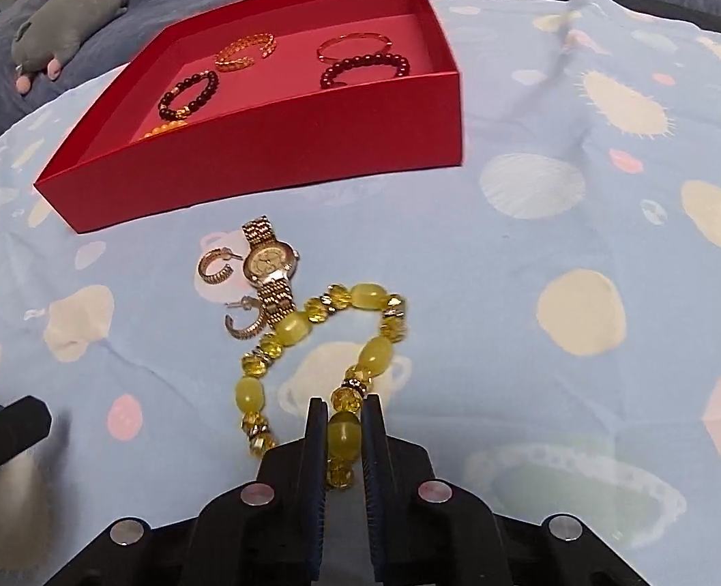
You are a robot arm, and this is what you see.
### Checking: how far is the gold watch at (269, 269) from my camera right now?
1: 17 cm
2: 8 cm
1: 17 cm

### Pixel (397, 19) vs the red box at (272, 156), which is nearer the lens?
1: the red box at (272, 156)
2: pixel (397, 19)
1: the red box at (272, 156)

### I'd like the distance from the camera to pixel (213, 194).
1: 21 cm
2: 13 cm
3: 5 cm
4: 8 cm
1: 21 cm

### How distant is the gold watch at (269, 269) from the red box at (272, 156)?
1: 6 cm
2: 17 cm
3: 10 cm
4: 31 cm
1: 6 cm

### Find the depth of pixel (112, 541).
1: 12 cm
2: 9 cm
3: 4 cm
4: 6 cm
4: 6 cm

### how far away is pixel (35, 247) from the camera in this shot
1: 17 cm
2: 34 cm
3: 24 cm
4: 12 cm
3: 24 cm

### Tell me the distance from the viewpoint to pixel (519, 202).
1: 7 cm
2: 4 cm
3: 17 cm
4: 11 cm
3: 17 cm

